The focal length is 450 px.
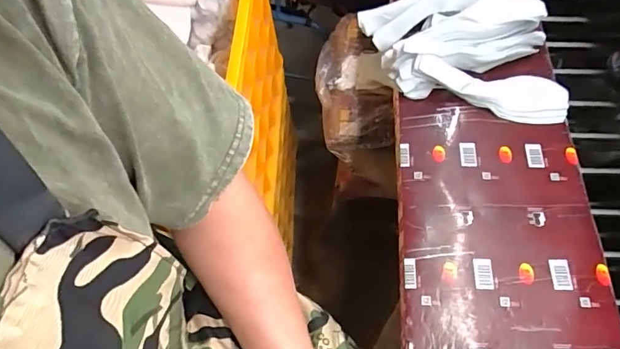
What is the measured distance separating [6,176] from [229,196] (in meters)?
0.207

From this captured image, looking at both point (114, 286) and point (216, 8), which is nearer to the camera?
point (114, 286)

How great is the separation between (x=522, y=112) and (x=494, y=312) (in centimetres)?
30.5

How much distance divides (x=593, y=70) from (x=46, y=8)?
792 mm

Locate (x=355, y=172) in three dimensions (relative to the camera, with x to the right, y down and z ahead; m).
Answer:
(0.108, -0.002, 1.035)

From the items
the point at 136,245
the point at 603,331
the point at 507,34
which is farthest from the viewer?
the point at 507,34

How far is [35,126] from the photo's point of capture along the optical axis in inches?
8.29

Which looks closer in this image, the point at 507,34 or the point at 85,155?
the point at 85,155

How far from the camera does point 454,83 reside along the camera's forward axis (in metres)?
0.646

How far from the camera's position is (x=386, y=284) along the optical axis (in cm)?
132.3

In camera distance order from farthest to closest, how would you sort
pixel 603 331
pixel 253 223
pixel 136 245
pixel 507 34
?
pixel 507 34
pixel 603 331
pixel 253 223
pixel 136 245

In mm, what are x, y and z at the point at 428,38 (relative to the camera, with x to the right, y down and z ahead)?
(178, -201, 661)

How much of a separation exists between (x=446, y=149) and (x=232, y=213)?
0.356 metres

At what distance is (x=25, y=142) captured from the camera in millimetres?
206

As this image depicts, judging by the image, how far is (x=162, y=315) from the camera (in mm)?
311

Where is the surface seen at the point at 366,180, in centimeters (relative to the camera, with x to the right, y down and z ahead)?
(13.8, 1.7, 105.0)

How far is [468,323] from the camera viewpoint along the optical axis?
49.9 centimetres

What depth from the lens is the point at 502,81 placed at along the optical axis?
0.659 metres

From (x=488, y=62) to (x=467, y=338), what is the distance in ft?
1.354

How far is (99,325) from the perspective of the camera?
248 millimetres

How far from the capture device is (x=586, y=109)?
28.44 inches

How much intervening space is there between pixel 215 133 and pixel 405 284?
0.301 m

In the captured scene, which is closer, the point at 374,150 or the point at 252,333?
the point at 252,333
